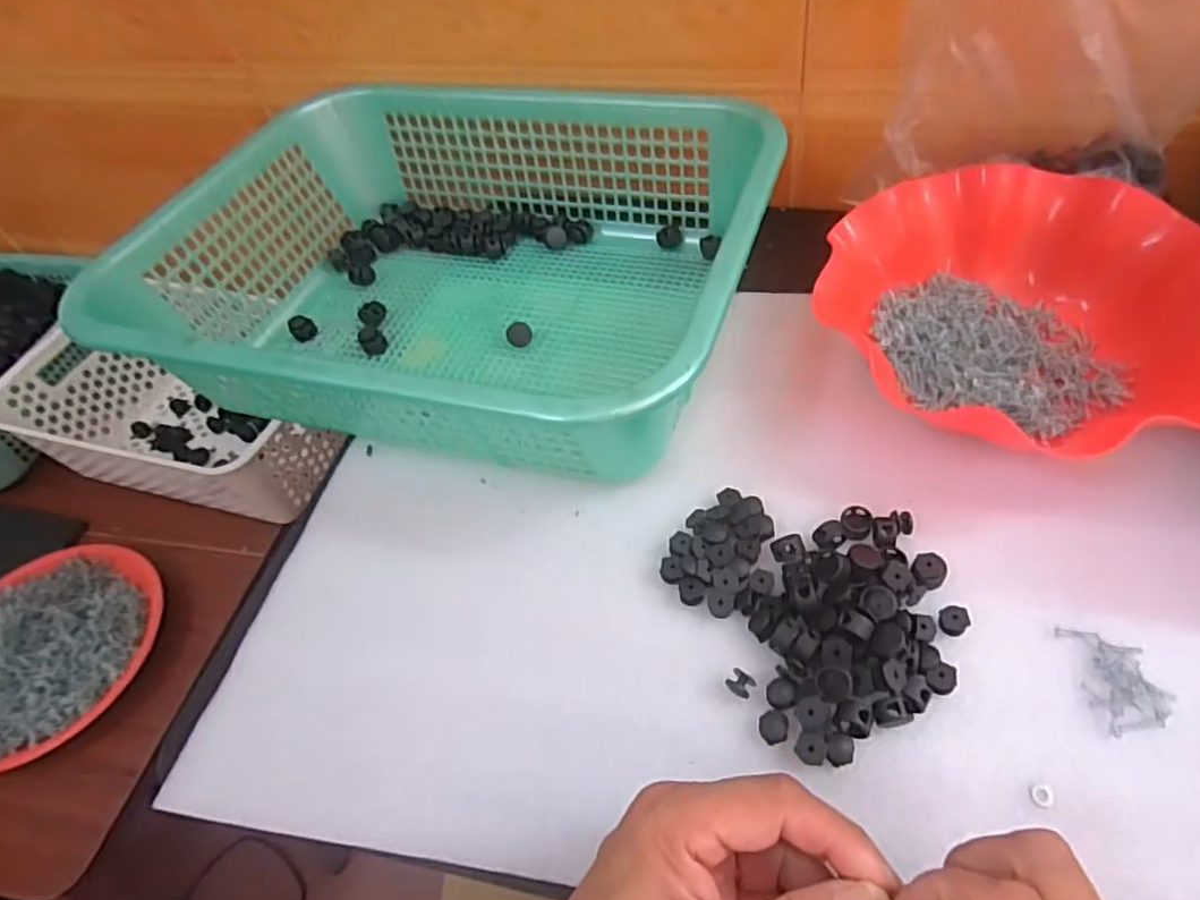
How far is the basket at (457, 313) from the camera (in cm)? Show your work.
Opposite edges: (75, 276), (694, 385)
True size ≈ 41.4 cm
Size in the image = sqrt((694 - 75)^2 + (385 - 276)^2) = 629 px
Focal length ≈ 690 px
Depth = focal length * true size / size in the image = 690 * 41.4 / 629 = 45.4 cm
